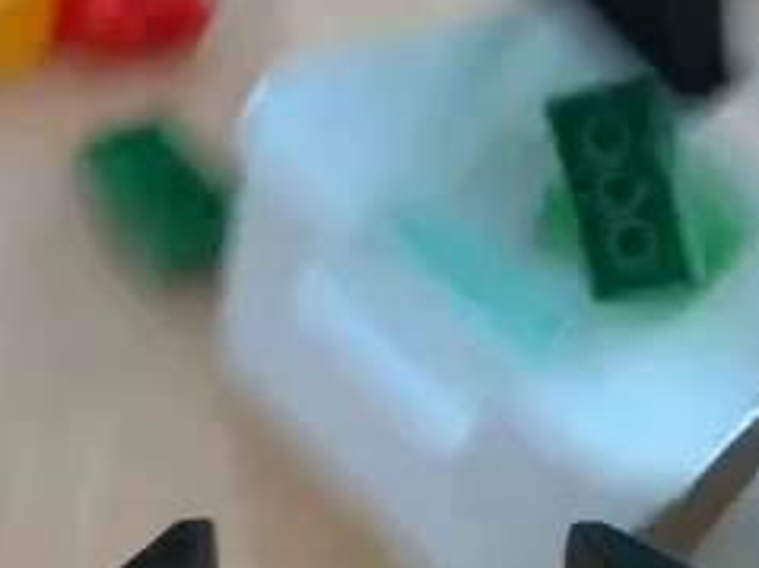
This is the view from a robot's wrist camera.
> How wide does the green brick @ (633, 188) measure?
A) 4.9 centimeters B) 14.1 centimeters C) 2.9 centimeters D) 8.4 centimeters
C
> If you measured the green brick @ (633, 188) with a tape, what would you get along its longest side?
A) 6.1 centimeters B) 4.0 centimeters
A
> Give the depth of the green brick @ (633, 188) relative to the camera.
A) 29.6 centimeters B) 137.8 centimeters C) 82.5 centimeters D) 49.4 centimeters
A
